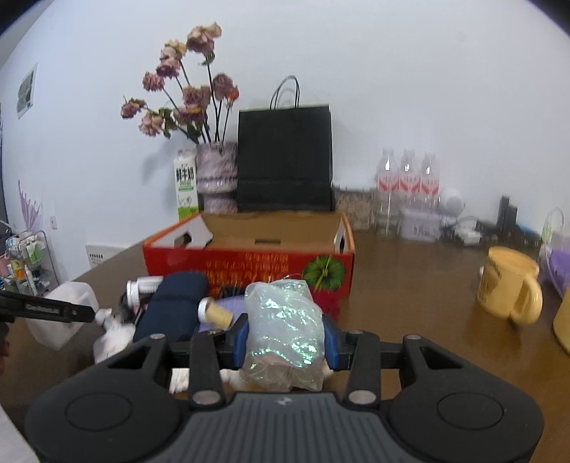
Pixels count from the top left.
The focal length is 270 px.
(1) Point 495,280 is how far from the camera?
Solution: It's 0.293 m away.
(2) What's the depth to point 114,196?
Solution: About 0.983 m.
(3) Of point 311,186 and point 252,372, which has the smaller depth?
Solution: Point 252,372 is closest.
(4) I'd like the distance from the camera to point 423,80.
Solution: The camera is 0.567 m from point 423,80.
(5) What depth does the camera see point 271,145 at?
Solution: Maybe 0.655 m.
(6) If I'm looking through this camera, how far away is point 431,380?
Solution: Close to 0.058 m.
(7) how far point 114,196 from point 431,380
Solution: About 1.264 m.
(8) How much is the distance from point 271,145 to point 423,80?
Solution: They're about 0.501 m apart.
